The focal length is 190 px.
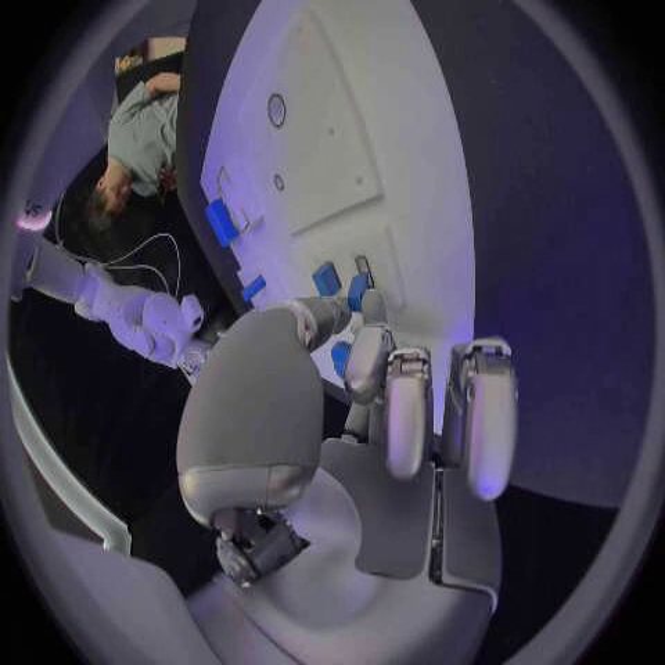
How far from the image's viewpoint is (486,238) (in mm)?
80

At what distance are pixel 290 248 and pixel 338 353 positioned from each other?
0.118 m

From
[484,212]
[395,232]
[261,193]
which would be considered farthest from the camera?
[261,193]

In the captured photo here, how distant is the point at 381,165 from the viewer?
0.095 metres

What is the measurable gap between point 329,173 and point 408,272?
0.078m

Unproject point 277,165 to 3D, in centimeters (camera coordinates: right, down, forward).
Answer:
(-4.9, -11.5, 13.5)

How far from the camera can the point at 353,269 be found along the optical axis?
0.493 ft

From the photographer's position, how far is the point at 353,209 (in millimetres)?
126

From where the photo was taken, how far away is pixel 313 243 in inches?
6.65

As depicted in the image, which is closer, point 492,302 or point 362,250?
point 492,302

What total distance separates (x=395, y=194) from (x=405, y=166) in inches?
0.62

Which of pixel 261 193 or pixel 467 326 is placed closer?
pixel 467 326

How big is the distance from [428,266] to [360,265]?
0.170ft

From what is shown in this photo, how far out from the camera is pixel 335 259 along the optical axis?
15.8 centimetres

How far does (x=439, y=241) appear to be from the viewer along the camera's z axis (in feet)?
0.328

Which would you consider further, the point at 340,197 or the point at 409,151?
the point at 340,197

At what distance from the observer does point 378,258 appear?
130mm

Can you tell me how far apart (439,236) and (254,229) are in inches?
8.86

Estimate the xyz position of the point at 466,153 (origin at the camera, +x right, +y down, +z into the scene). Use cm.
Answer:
(6.6, -7.2, 6.4)

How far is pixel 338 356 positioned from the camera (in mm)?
239

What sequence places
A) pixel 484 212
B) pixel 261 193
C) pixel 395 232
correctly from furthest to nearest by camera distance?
pixel 261 193
pixel 395 232
pixel 484 212

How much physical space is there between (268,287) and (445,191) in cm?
26.5

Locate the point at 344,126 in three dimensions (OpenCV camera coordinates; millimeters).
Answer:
(6, -99, 88)
